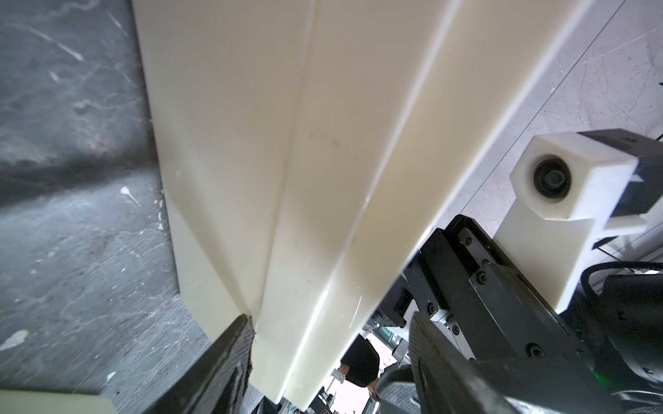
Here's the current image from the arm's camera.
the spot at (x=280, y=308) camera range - 3 in
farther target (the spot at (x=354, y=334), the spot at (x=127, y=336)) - the spot at (x=127, y=336)
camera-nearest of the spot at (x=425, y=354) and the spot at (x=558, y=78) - the spot at (x=425, y=354)
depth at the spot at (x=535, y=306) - 4 in
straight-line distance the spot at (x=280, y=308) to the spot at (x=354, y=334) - 1 in
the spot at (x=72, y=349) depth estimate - 4 in
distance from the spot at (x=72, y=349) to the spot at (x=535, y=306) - 9 in
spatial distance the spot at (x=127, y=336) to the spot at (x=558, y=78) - 26 in
